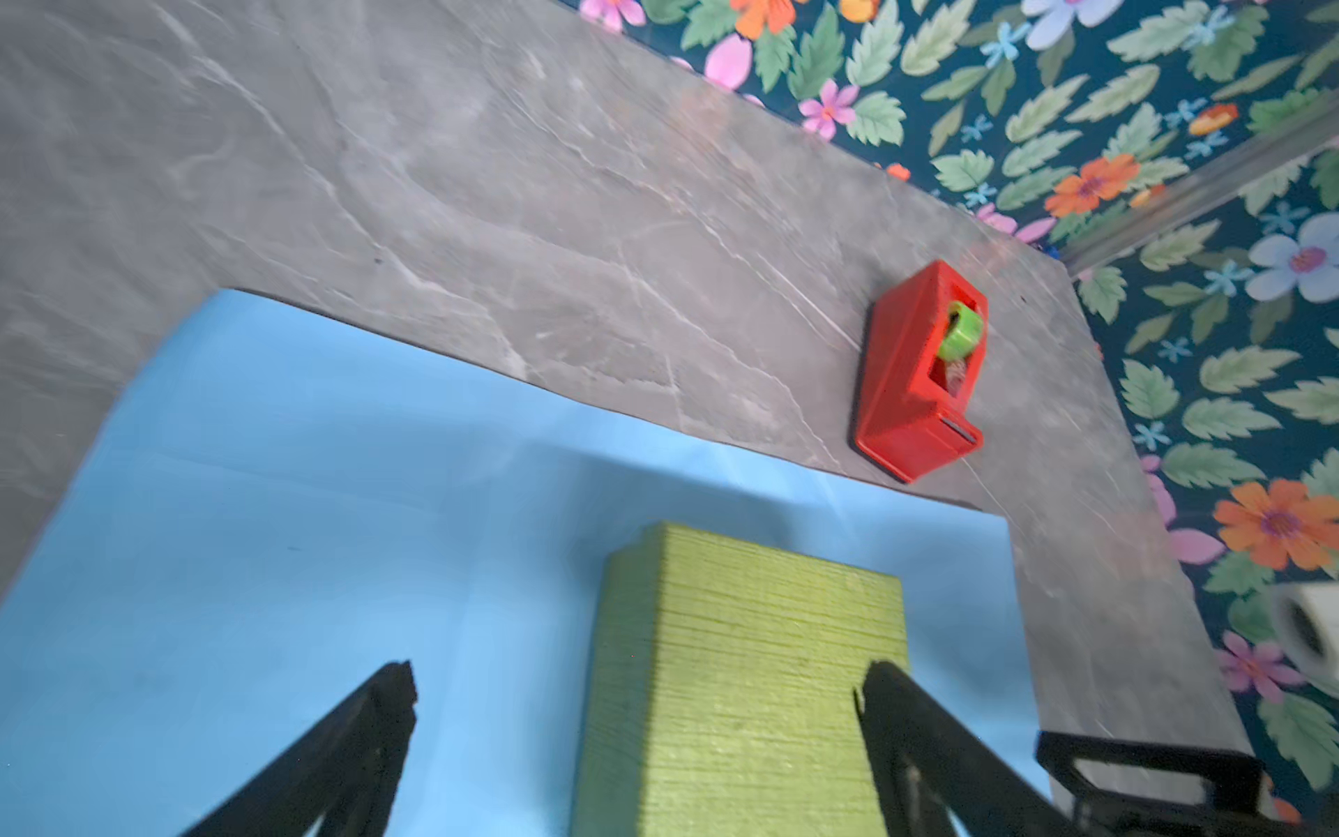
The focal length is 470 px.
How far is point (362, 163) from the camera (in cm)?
26.7
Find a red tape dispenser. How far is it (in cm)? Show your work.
Pixel: (923, 358)
Endpoints: (916, 478), (924, 269)
Size in pixels = sqrt((924 - 916)^2 + (478 - 269)^2) = 209 px
True size: about 15.7 cm
Depth = focal length * true size / size in pixels = 470 * 15.7 / 209 = 35.3 cm
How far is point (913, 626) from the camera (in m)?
0.32
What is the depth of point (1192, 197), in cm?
58.1
